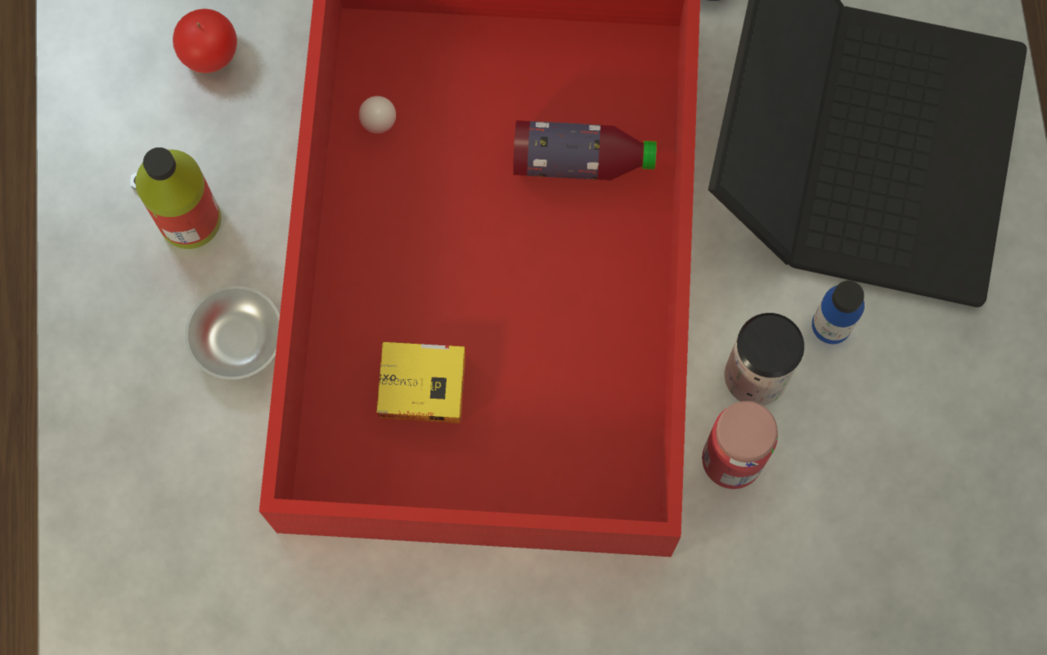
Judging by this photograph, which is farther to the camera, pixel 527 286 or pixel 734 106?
pixel 527 286

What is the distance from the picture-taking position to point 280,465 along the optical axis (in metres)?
1.680

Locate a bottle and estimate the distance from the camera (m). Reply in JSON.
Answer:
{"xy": [838, 312], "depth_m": 1.735}

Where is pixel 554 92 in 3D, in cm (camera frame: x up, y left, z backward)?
(25.6, -3.3, -189.5)

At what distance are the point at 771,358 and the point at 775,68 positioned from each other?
1.018 ft

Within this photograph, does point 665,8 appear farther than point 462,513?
Yes

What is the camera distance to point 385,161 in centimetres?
187.3

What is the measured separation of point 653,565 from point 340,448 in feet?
1.118

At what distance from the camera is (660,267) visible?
183.7 centimetres

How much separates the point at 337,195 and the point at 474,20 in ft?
0.827

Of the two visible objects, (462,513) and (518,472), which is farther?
(518,472)

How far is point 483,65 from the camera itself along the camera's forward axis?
6.247ft

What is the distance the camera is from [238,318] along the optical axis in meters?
1.822

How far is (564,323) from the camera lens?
1.820m

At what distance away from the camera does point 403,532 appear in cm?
171.0

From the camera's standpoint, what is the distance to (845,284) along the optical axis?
1.725 meters

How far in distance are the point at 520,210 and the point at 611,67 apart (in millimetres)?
194

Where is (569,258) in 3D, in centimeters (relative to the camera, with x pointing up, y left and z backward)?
(7.3, -4.9, -184.0)
